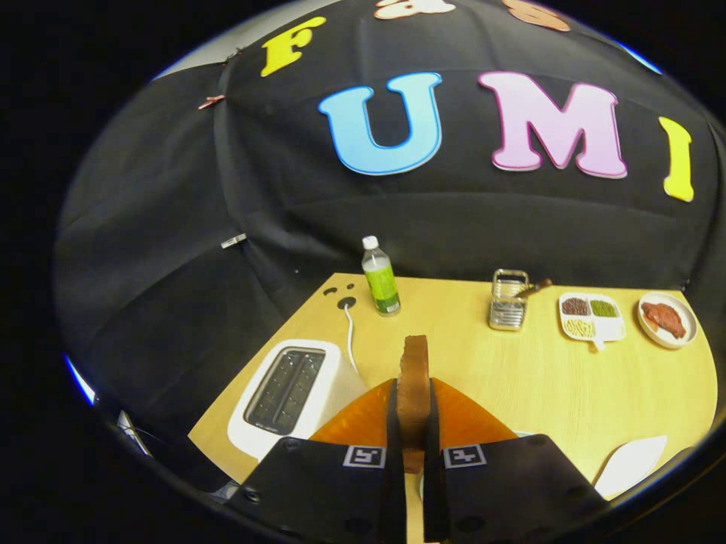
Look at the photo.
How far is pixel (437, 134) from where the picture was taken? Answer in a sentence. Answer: That's 49.0 cm.
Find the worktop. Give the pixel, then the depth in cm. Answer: (530, 370), 33.5 cm
